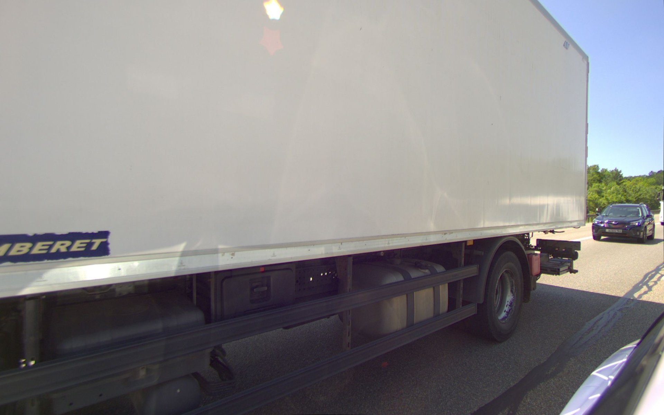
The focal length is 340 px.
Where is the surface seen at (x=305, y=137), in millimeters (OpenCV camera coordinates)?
(-111, -328, 1762)

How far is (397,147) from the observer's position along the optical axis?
252 centimetres

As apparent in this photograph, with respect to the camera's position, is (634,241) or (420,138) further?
(634,241)

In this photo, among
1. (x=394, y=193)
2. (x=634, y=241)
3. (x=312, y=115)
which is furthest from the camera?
(x=634, y=241)

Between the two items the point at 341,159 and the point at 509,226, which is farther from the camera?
the point at 509,226

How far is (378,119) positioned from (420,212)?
0.80m

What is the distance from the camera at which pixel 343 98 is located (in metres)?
1.96

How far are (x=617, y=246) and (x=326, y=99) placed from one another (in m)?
15.9

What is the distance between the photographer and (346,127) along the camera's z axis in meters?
2.04

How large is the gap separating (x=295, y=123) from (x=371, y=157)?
600 mm

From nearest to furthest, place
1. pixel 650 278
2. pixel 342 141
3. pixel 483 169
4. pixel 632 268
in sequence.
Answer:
pixel 342 141, pixel 483 169, pixel 650 278, pixel 632 268

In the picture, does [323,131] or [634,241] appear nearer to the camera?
[323,131]

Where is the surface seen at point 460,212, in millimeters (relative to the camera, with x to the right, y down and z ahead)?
(1178, 76, 3047)

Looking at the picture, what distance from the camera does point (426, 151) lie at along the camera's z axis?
2.75 meters

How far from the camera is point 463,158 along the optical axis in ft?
10.2

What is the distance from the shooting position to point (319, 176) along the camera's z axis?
1843 millimetres

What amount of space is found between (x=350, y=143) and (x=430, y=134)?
98cm

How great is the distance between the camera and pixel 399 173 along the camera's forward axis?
2.54 m

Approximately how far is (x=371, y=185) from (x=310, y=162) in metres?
0.54

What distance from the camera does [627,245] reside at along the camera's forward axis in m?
13.3

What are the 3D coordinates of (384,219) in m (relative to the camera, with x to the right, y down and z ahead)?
(0.40, 0.11, 2.38)

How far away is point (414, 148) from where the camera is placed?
2.64 meters

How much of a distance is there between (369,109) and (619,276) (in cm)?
819
